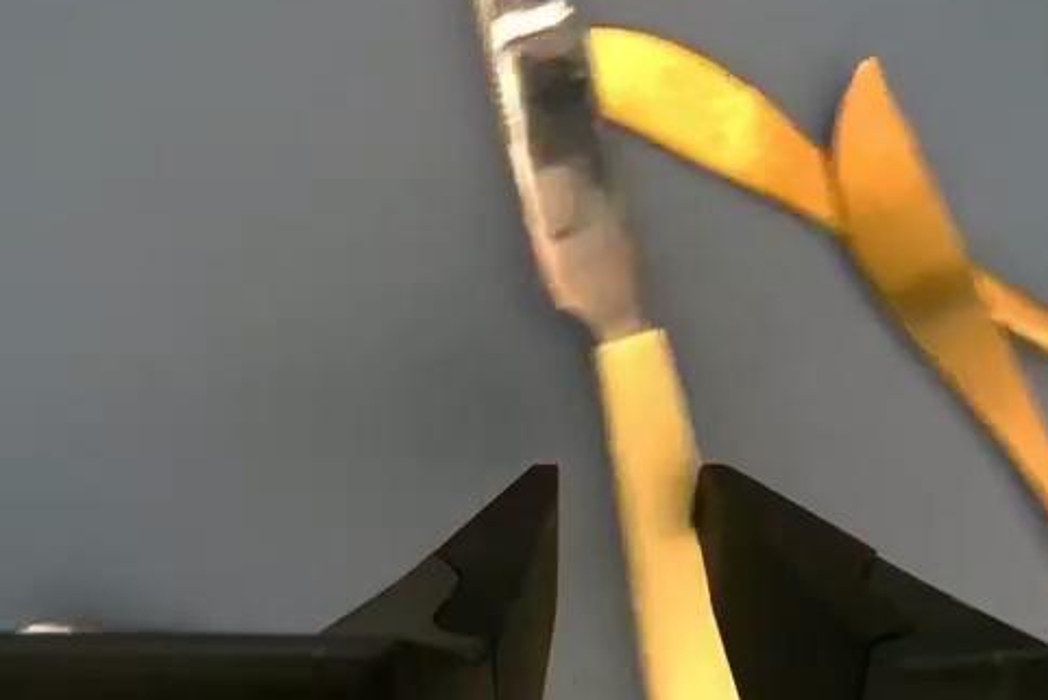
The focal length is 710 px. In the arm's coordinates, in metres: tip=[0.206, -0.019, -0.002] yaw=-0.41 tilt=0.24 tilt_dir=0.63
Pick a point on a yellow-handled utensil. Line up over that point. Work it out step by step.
Yellow-handled utensil: at (648, 539)
Going straight down, the gripper lands at: (617, 479)
Offset right in the image ≈ 0.006 m
Offset up in the image ≈ -0.011 m
Image right, in the arm's axes = (cos(yaw), sin(yaw)) = (cos(-0.41), sin(-0.41)) = (0.917, -0.399)
Image up, in the arm's axes = (-sin(yaw), cos(yaw)) = (0.399, 0.917)
Move = offset right × image right + offset up × image up = 0.006 × (0.917, -0.399) + (-0.011) × (0.399, 0.917) = (0.001, -0.012) m
New position = tip + move = (0.206, -0.019) + (0.001, -0.012) = (0.207, -0.031) m
Length of the move = √(0.001² + (-0.012)²) = 0.012 m
Lined up before the move (within 0.02 m)? 0.012 < 0.02, so yes
